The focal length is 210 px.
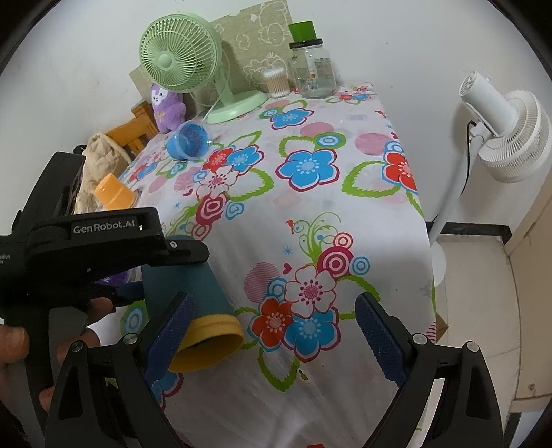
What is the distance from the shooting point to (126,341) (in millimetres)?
62

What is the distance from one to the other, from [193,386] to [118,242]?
0.453 feet

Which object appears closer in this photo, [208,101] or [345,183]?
[345,183]

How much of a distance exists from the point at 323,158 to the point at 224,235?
0.159 meters

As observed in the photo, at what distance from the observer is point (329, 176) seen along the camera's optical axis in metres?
0.235

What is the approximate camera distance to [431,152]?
1.756 feet

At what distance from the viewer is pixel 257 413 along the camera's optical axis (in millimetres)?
116

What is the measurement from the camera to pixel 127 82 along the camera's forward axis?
50.9 cm

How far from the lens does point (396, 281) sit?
146 mm

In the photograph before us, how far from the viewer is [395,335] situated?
70 mm

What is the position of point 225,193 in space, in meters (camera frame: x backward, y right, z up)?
(-0.267, -0.064, 0.054)

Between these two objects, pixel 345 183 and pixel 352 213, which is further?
pixel 345 183

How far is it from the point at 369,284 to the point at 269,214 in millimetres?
125

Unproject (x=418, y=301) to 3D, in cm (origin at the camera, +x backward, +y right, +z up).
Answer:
(-13.1, 11.1, -5.0)

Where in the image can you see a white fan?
(503, 134)

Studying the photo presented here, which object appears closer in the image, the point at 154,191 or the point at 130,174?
the point at 154,191

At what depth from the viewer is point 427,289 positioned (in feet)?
0.434

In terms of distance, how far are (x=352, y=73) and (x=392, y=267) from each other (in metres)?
0.553
